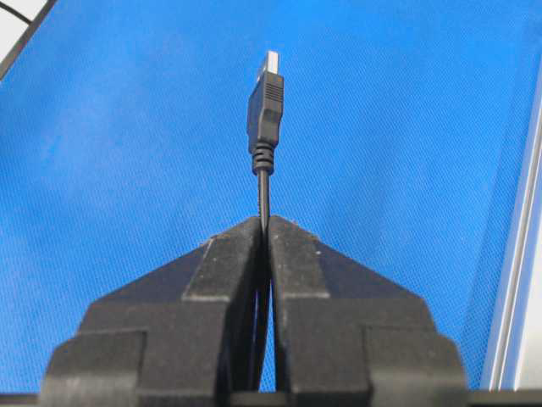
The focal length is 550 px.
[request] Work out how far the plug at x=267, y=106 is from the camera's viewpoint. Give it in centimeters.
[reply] Close to 16.6 centimeters.
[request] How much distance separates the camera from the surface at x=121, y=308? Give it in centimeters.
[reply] Around 7.7 centimeters.
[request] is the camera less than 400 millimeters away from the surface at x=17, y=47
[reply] Yes.
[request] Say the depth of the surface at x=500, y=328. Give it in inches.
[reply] Estimated at 8.1 inches.
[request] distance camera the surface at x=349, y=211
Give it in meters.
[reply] I'd say 0.243 meters.
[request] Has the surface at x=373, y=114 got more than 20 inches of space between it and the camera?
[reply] No.
